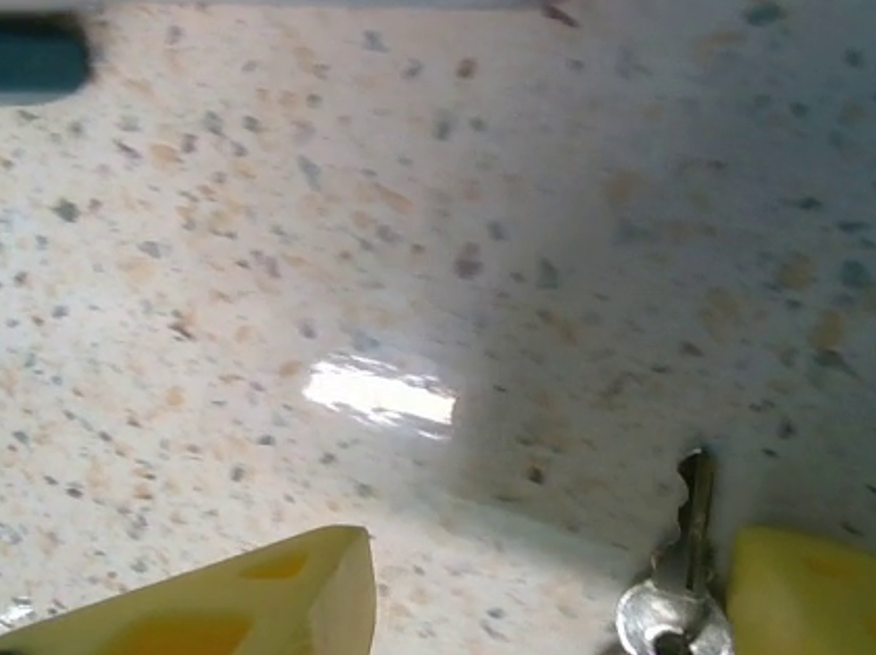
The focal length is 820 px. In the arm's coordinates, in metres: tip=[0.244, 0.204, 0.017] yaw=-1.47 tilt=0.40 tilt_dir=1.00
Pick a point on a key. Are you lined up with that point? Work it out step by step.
Key: at (671, 608)
Going straight down, the gripper lands at: (571, 529)
Error right in the picture ≈ 0.013 m
Error up in the picture ≈ -0.009 m
Picture right, in the arm's axes = (cos(yaw), sin(yaw)) = (cos(-1.47), sin(-1.47)) = (0.101, -0.995)
Picture up, in the arm's axes = (-sin(yaw), cos(yaw)) = (0.995, 0.101)
Move = error right * picture right + error up * picture up = 0.013 * (0.101, -0.995) + (-0.009) * (0.995, 0.101) = (-0.008, -0.014) m
Goal = tip + move = (0.244, 0.204) + (-0.008, -0.014) = (0.236, 0.190) m
Length of the move = sqrt((-0.008)^2 + (-0.014)^2) = 0.016 m
Lined up (within 0.02 m)? 0.016 < 0.02, so yes
